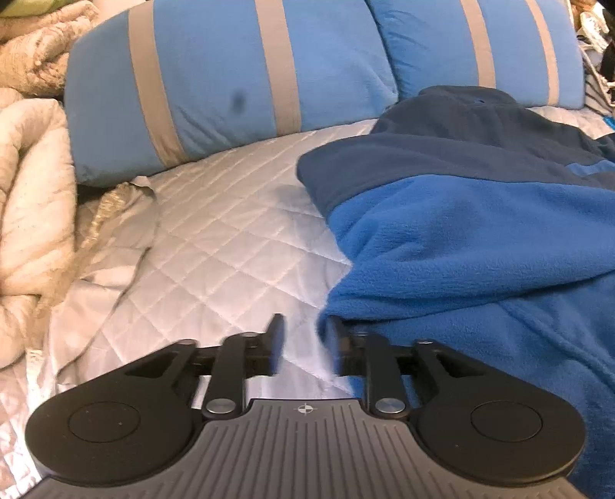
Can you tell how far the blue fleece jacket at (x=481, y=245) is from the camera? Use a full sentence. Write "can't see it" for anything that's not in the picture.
From where the picture was taken, the blue fleece jacket at (x=481, y=245) is about 154 millimeters away.

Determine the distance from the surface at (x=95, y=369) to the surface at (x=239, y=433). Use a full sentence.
The 3D distance between the surface at (x=95, y=369) and the surface at (x=239, y=433) comes to 231 millimeters.

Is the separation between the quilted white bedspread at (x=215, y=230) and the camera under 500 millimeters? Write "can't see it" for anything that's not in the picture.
Yes.

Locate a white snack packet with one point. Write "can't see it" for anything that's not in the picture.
can't see it

